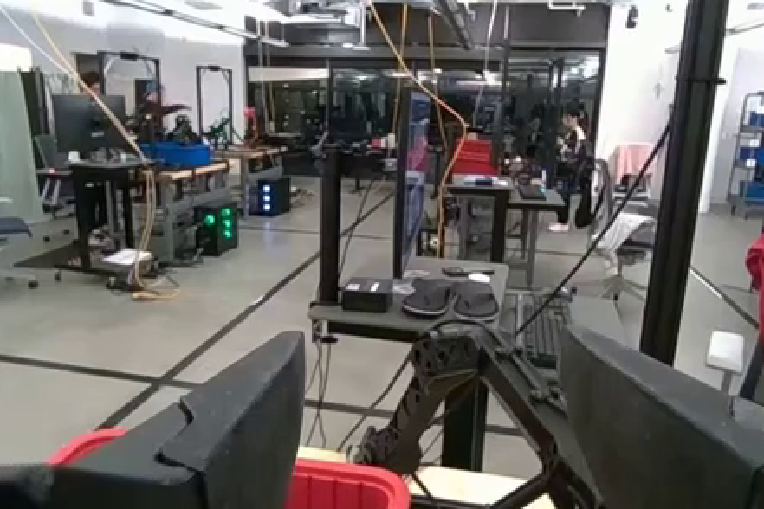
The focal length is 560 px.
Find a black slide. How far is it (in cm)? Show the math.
Pixel: (427, 303)
Edge pixels: (406, 297), (449, 297)
Size in the image = 449 - 406 = 43 px
Physical size: about 10.9 cm
Depth = focal length * physical size / size in the image = 560 * 10.9 / 43 = 142.0 cm
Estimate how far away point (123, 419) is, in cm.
250.4
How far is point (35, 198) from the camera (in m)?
4.914
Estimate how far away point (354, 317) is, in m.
1.341
